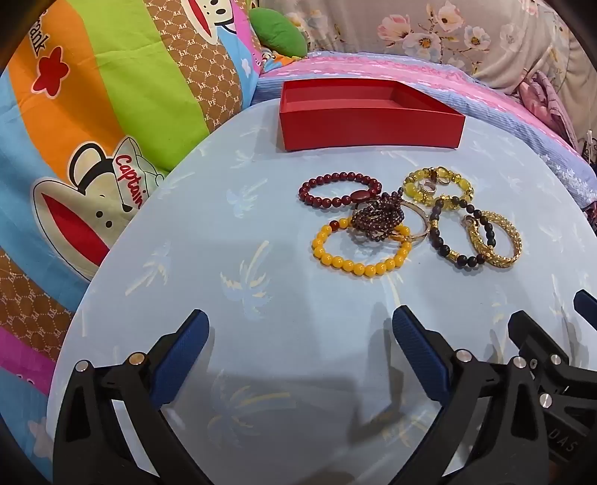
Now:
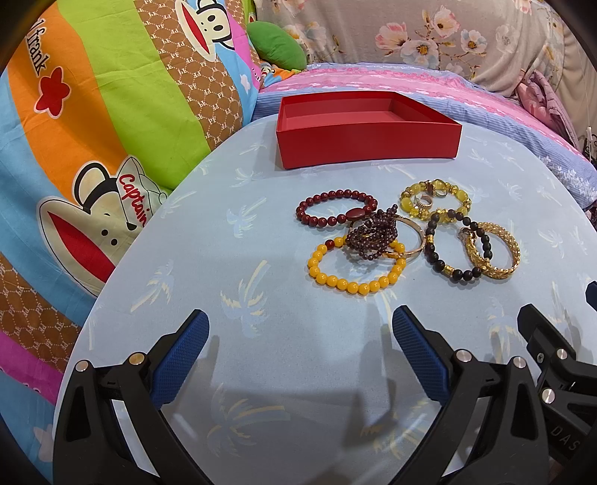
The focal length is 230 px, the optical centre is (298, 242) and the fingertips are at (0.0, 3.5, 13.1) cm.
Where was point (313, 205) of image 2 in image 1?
[316, 187]
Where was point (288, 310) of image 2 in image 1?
[292, 292]
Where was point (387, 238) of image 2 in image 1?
[393, 221]
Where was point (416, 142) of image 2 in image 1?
[420, 130]
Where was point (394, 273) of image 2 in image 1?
[400, 256]
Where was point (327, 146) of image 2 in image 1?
[330, 128]
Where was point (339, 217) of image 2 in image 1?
[344, 198]
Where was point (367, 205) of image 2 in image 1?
[371, 187]
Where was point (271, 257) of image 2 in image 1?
[274, 238]
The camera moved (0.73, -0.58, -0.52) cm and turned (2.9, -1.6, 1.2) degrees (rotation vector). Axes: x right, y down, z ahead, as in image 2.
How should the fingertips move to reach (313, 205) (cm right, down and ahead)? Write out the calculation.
Same point in image 1: (316, 187)
Lens distortion: small
With the camera's turn undone = (316, 187) rotated by (-2.9, 1.6, -1.2) degrees = (321, 199)
Parallax in x = 321 - 313 = 8 px, too small to triangulate
Depth ≈ 21.2 cm
Right of the camera = (x - centre x) × depth / focal length = (313 - 298) × 21.2 / 230 = 1.4 cm
Down from the camera = (y - centre y) × depth / focal length = (205 - 242) × 21.2 / 230 = -3.4 cm
Offset = (right, down, depth) - fingertips = (1.4, -3.4, 21.2) - (0.0, 3.5, 13.1) = (1.4, -6.9, 8.1) cm
Between the fingers? no
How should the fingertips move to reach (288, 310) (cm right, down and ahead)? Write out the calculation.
Same point in image 1: (292, 292)
Lens distortion: small
With the camera's turn undone = (292, 292) rotated by (-2.9, 1.6, -1.2) degrees = (300, 304)
Parallax in x = 300 - 288 = 12 px
Pixels from centre = 300 - 298 = 2 px
Depth = (focal length × move right - pixels from centre × move ahead) / parallax = (230 × 0.73 - 2 × (-0.52)) / 12 = (167.9 - (-1.04)) / 12 = 168.94 / 12 = 14.1 cm
Right of the camera = (x - centre x) × depth / focal length = (288 - 298) × 14.1 / 230 = -0.6 cm
Down from the camera = (y - centre y) × depth / focal length = (310 - 242) × 14.1 / 230 = 4.2 cm
Offset = (right, down, depth) - fingertips = (-0.6, 4.2, 14.1) - (0.0, 3.5, 13.1) = (-0.6, 0.7, 1.0) cm
Between the fingers? maybe
